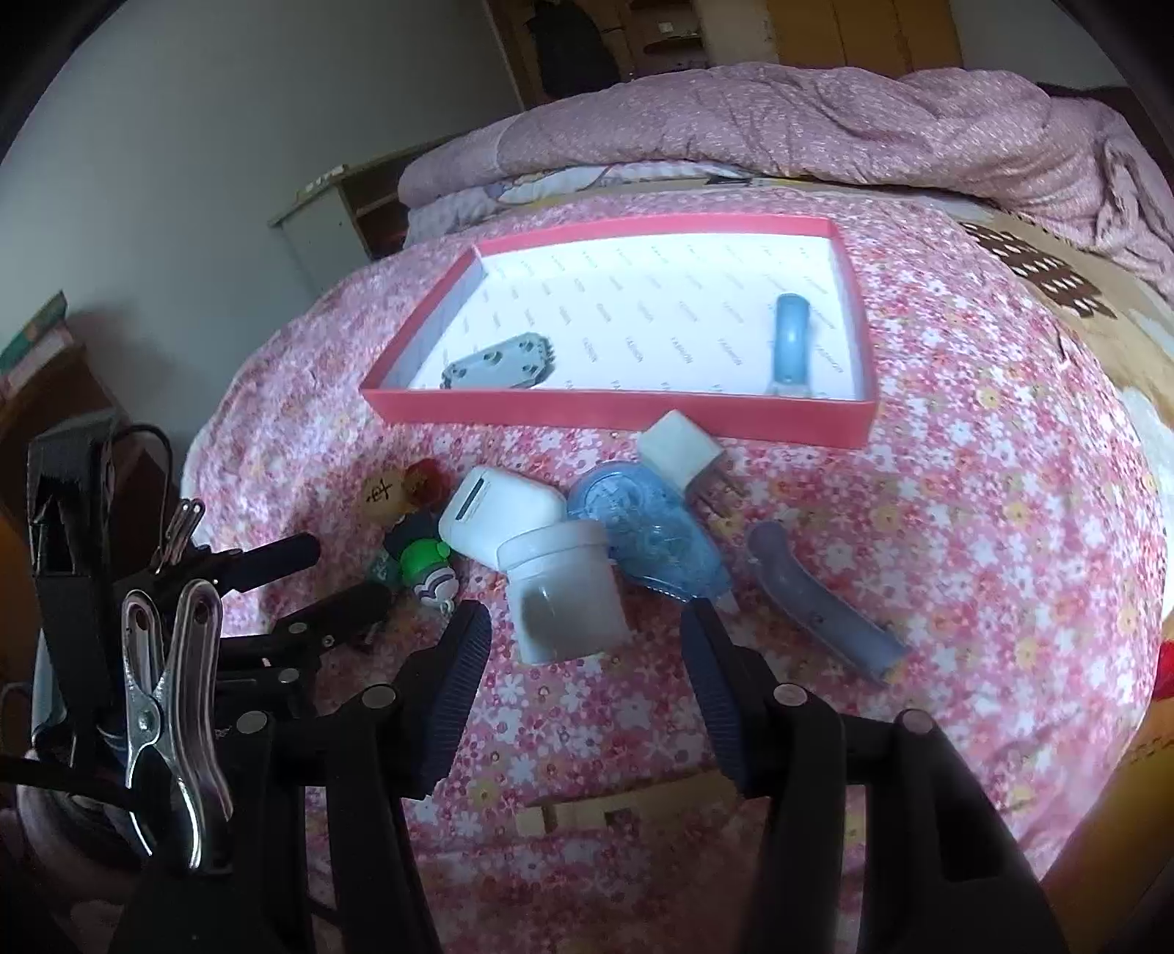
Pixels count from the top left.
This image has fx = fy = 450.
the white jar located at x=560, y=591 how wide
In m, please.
0.036
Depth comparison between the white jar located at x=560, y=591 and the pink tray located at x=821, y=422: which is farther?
pink tray
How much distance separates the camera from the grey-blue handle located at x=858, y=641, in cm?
12.7
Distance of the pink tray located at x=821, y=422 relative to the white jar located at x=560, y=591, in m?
0.123
